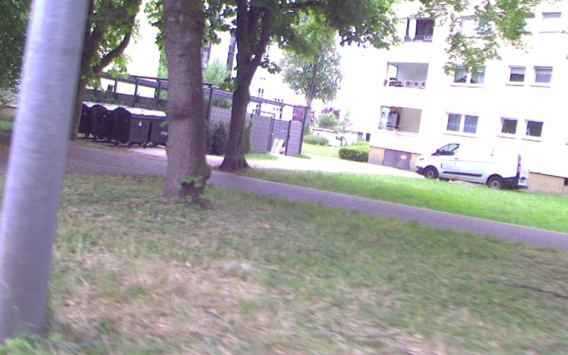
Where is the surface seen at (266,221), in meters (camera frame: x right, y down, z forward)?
(-0.26, 0.66, 8.25)

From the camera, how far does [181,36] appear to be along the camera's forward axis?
755cm

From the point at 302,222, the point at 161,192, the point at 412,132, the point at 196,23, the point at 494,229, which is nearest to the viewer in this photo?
the point at 196,23

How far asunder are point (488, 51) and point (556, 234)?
4773mm

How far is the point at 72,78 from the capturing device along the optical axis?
9.87 feet

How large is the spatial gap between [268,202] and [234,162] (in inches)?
215

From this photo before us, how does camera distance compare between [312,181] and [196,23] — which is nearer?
[196,23]

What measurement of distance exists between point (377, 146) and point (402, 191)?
16.7 m

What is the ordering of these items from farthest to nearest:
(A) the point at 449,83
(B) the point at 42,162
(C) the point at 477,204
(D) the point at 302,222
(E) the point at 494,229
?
(A) the point at 449,83, (C) the point at 477,204, (E) the point at 494,229, (D) the point at 302,222, (B) the point at 42,162

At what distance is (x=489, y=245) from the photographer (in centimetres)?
823

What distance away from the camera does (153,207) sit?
7.80 meters

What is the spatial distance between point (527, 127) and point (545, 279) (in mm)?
21355

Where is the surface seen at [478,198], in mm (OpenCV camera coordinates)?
(6246, 647, 16497)

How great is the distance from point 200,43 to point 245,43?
736 cm

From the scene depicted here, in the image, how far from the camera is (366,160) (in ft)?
107

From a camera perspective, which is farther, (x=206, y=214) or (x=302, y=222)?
(x=302, y=222)

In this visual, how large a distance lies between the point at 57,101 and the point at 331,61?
61.8m

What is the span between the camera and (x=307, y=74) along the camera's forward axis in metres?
61.0

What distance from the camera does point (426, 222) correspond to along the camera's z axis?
1043 centimetres

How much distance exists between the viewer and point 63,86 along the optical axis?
2981mm

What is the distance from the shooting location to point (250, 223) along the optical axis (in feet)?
25.7

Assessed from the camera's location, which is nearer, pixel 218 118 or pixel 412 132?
pixel 218 118

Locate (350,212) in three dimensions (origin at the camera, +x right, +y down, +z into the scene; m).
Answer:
(1.30, 0.65, 10.03)
